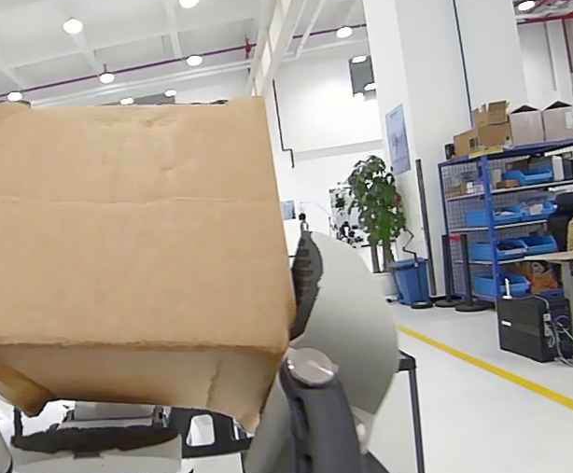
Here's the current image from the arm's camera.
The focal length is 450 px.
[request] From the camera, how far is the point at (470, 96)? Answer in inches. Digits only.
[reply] 183.5
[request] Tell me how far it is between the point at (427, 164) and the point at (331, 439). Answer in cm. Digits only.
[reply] 482.9
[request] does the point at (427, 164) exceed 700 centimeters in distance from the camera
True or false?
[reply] false
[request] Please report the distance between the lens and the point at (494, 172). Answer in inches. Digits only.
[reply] 185.9
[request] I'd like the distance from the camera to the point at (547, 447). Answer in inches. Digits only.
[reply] 96.3
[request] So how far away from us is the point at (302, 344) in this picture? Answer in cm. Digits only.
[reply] 9.4
